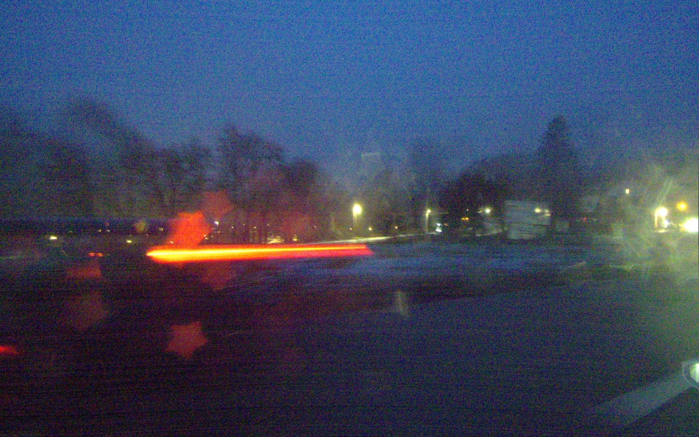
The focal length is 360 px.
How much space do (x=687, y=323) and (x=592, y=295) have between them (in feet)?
6.18

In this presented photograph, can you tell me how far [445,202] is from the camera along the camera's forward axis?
47.0 meters

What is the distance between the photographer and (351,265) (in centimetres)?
303

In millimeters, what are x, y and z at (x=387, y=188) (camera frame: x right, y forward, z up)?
(4183, 42032, 3634)

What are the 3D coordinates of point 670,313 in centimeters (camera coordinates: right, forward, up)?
(556, 626, -154)

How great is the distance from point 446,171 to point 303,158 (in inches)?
1352

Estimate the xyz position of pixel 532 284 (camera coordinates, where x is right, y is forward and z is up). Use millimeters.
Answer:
(4327, 8606, -1460)

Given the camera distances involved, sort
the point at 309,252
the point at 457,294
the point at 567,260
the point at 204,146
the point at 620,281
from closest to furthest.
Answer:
the point at 309,252 → the point at 457,294 → the point at 620,281 → the point at 567,260 → the point at 204,146

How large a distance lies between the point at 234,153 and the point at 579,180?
57552mm

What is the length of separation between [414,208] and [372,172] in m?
6.57

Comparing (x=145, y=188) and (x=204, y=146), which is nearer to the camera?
(x=204, y=146)

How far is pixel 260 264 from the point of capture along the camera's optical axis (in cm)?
257

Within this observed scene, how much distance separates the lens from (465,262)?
11.4 meters

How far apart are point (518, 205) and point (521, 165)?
754 inches

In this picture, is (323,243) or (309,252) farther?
(309,252)

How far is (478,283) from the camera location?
786 centimetres

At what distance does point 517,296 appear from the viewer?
7.26 meters

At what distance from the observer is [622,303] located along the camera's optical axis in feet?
22.0

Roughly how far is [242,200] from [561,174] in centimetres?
5280

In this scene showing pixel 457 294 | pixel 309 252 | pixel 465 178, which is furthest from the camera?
pixel 465 178

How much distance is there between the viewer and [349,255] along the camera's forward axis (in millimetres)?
3009

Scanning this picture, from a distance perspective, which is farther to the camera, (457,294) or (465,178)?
(465,178)

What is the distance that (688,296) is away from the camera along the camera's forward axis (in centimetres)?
742
